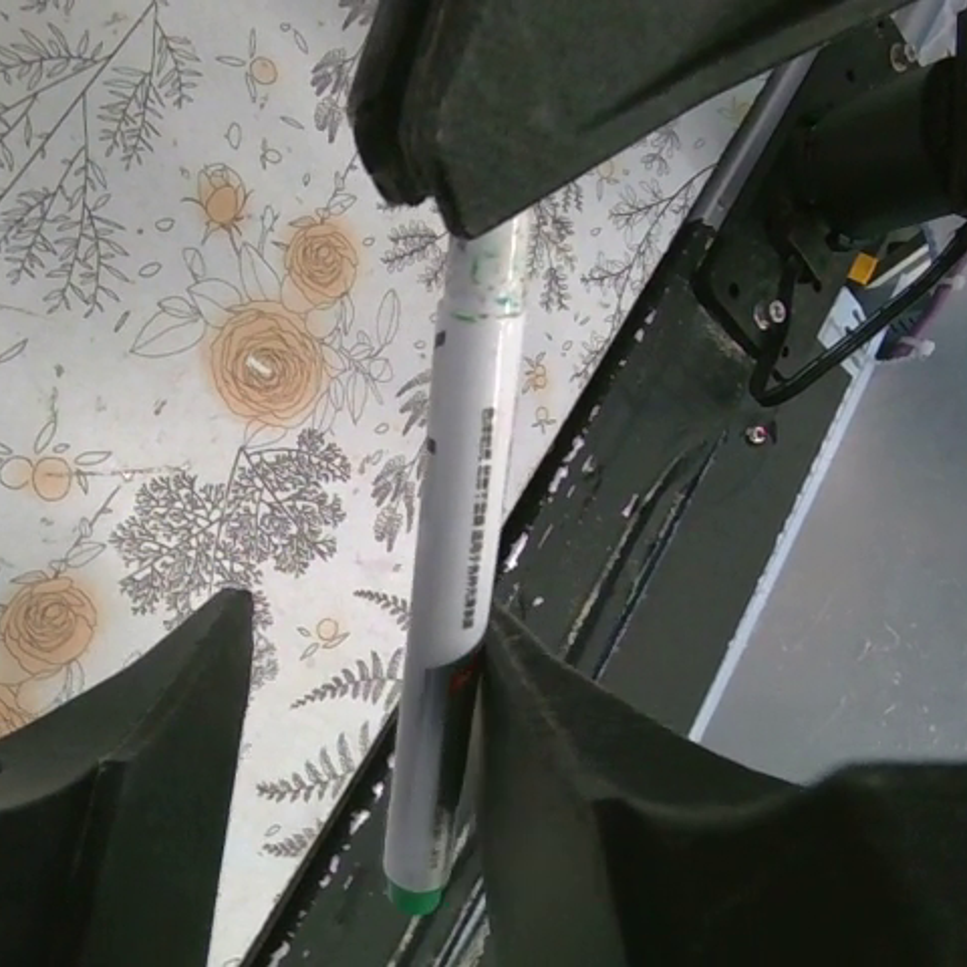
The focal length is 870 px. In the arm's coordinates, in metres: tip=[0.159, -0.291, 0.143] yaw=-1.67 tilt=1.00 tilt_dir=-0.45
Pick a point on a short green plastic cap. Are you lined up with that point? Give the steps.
Short green plastic cap: at (416, 901)
Where the gripper would land, going straight down: (152, 571)
Error right in the image ≈ 0.000 m
Error up in the image ≈ -0.043 m
Image right, in the arm's axes = (cos(yaw), sin(yaw)) = (cos(-1.67), sin(-1.67)) = (-0.099, -0.995)
Image up, in the arm's axes = (-sin(yaw), cos(yaw)) = (0.995, -0.099)
Move = error right × image right + error up × image up = 0.000 × (-0.099, -0.995) + (-0.043) × (0.995, -0.099) = (-0.043, 0.004) m
Goal = tip + move = (0.159, -0.291) + (-0.043, 0.004) = (0.116, -0.287) m
Length of the move = √((-0.043)² + 0.004²) = 0.043 m
Lined up (within 0.02 m)? 0.043 ≥ 0.02, so no
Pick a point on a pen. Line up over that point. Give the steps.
Pen: at (480, 317)
Where the gripper would land, going straight down: (152, 571)
Error right in the image ≈ -0.012 m (measured parallel to the ground, though from here the point appears right of the landing spot)
Error up in the image ≈ 0.037 m
Image right, in the arm's axes = (cos(yaw), sin(yaw)) = (cos(-1.67), sin(-1.67)) = (-0.099, -0.995)
Image up, in the arm's axes = (-sin(yaw), cos(yaw)) = (0.995, -0.099)
Move = error right × image right + error up × image up = -0.012 × (-0.099, -0.995) + 0.037 × (0.995, -0.099) = (0.038, 0.008) m
Goal = tip + move = (0.159, -0.291) + (0.038, 0.008) = (0.197, -0.283) m
Length of the move = √(0.038² + 0.008²) = 0.039 m
Already lined up (within 0.02 m)? 0.039 ≥ 0.02, so no
